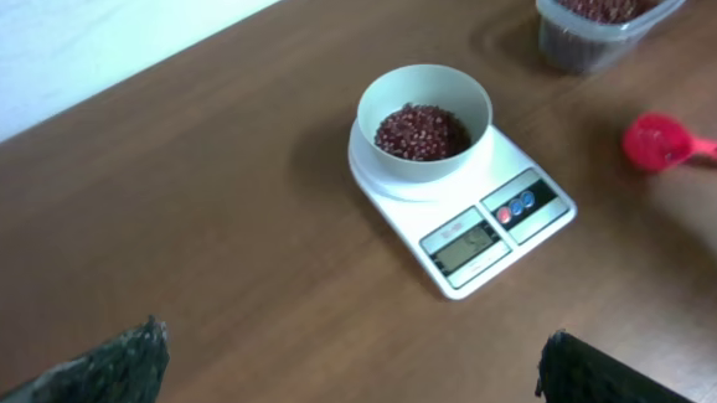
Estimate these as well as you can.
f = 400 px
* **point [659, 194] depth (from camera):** 39.5cm
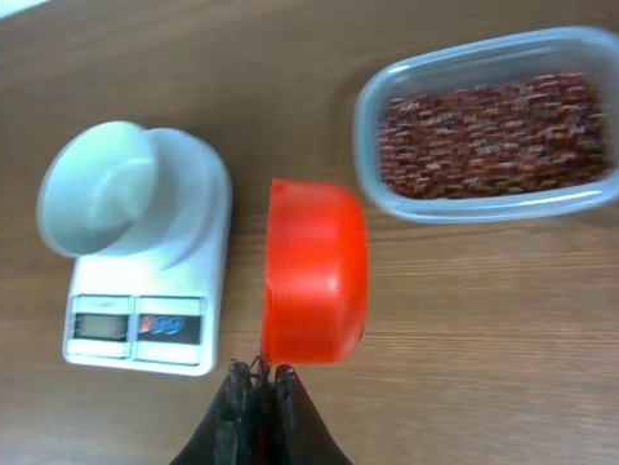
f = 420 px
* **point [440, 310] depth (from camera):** 31.2cm
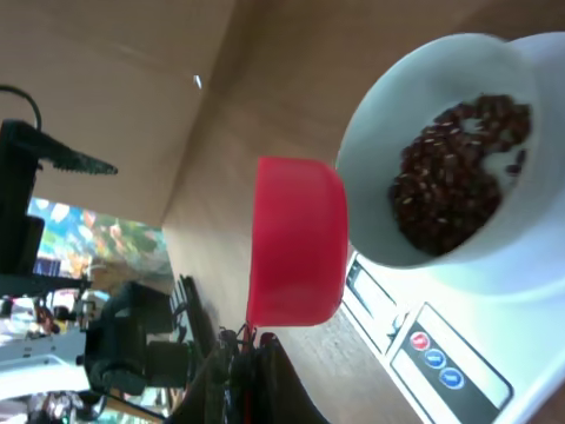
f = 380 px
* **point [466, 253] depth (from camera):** 17.2cm
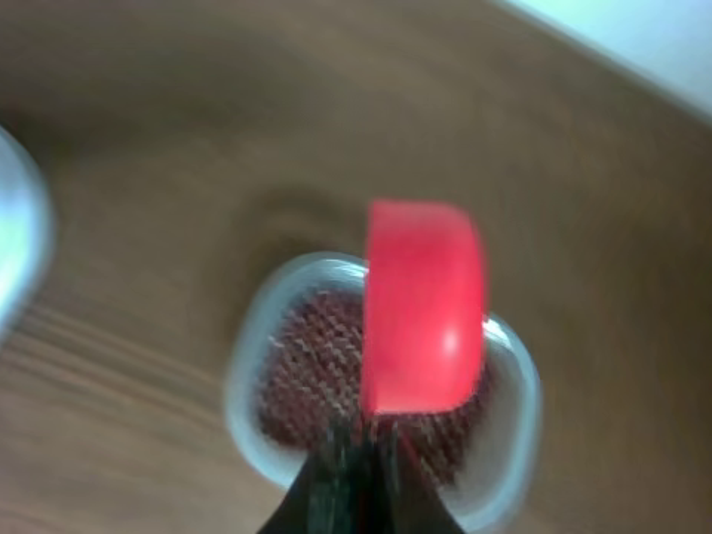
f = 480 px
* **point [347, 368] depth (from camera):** 27.2cm
